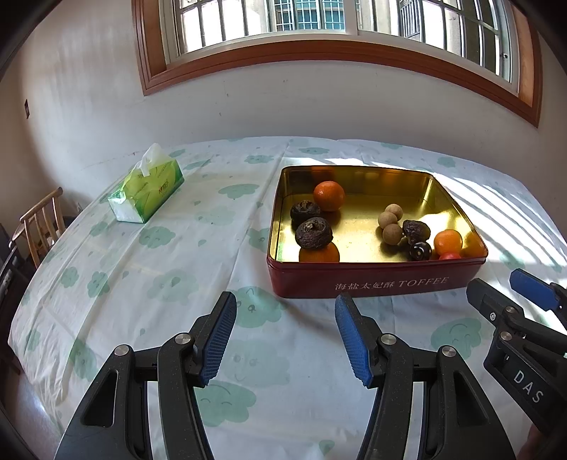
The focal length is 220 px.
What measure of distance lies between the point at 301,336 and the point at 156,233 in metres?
0.257

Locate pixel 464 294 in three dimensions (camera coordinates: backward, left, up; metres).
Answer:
(-0.177, -0.203, -0.062)

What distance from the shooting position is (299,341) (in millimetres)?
171

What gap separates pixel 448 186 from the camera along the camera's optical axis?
0.336 metres

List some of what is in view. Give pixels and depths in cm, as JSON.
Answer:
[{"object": "tin", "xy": [376, 283], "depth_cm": 18.0}, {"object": "tissue box", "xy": [147, 191], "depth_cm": 30.6}]

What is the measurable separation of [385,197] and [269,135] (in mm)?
485

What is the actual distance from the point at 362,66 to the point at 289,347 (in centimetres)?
67.3

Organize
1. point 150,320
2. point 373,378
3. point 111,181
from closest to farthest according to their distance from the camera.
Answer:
point 373,378
point 150,320
point 111,181

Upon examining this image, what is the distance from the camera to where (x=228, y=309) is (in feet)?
0.337

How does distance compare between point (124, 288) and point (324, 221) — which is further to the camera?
point (124, 288)

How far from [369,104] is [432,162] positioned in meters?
0.259

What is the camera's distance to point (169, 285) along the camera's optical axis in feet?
0.725

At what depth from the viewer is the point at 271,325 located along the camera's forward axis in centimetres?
18.4

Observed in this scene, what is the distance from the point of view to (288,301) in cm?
20.1

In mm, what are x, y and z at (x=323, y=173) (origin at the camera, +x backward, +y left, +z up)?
(-297, -55, 94)

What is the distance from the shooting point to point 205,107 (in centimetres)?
61.3

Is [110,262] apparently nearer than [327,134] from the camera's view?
Yes

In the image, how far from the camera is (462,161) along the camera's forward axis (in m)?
0.415
